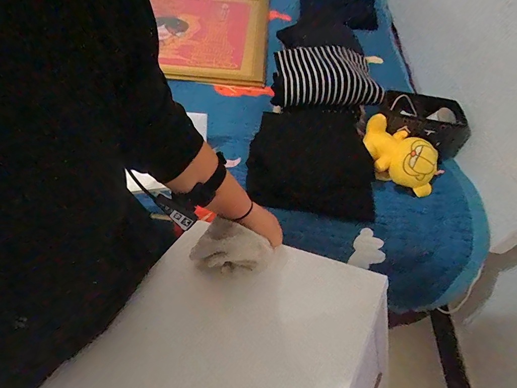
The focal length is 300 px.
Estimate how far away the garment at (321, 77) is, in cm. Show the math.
Edges: (270, 100), (384, 95)
Real span ≈ 31.4 cm
Apparent span = √((384 − 270)² + (100 − 95)²) = 114 px
Depth = focal length × real span / apparent span = 300 × 31.4 / 114 = 82.6 cm
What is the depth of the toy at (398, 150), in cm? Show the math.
Edges: (366, 127), (443, 172)
Real span ≈ 22.3 cm
Apparent span = √((443 − 366)² + (172 − 127)²) = 89 px
Depth = focal length × real span / apparent span = 300 × 22.3 / 89 = 75.2 cm
